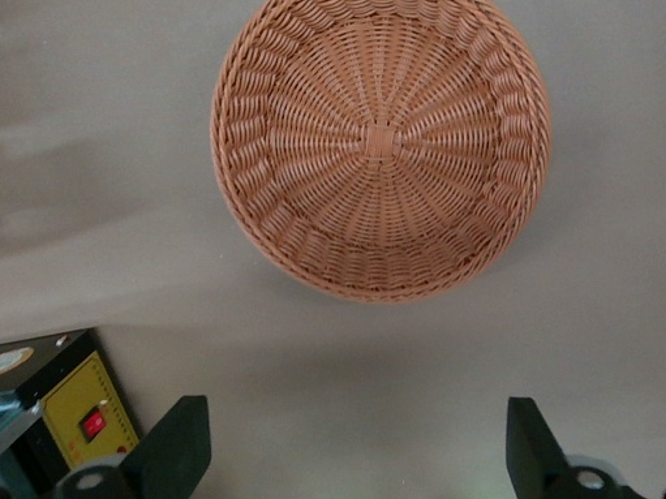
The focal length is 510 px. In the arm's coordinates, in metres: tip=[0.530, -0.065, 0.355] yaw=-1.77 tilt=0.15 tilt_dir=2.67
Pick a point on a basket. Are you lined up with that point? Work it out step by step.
Basket: at (379, 119)
Where the gripper would land: (398, 189)
Error right in the picture ≈ -0.018 m
Error up in the picture ≈ 0.067 m
Picture right, in the arm's axes = (cos(yaw), sin(yaw)) = (cos(-1.77), sin(-1.77)) = (-0.198, -0.980)
Picture up, in the arm's axes = (-sin(yaw), cos(yaw)) = (0.980, -0.198)
Move = error right × picture right + error up × picture up = -0.018 × (-0.198, -0.980) + 0.067 × (0.980, -0.198) = (0.069, 0.004) m
New position = tip + move = (0.530, -0.065) + (0.069, 0.004) = (0.599, -0.061) m
Distance to move = √(0.069² + 0.004²) = 0.069 m
Lined up (within 0.02 m)? 0.069 ≥ 0.02, so no
